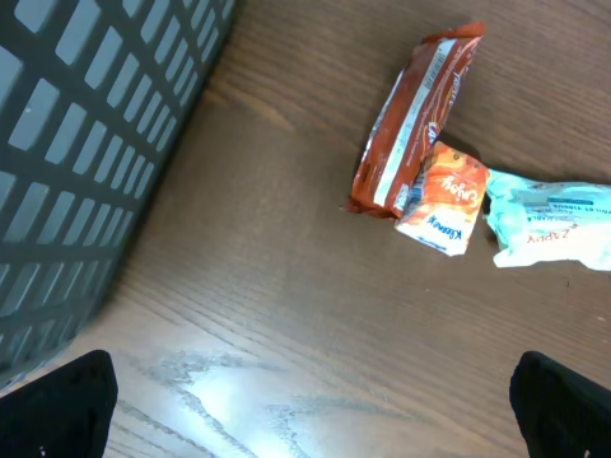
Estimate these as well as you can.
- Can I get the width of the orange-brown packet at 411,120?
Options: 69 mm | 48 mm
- 48 mm
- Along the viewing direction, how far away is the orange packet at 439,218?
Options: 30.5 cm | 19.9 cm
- 30.5 cm
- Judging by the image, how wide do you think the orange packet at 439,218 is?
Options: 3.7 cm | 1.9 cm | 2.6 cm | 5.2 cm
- 5.2 cm
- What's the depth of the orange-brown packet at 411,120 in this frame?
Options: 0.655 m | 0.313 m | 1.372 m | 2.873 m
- 0.313 m
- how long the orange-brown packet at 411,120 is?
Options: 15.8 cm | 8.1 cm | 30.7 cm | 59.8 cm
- 15.8 cm
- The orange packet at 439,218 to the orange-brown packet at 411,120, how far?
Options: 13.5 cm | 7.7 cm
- 7.7 cm
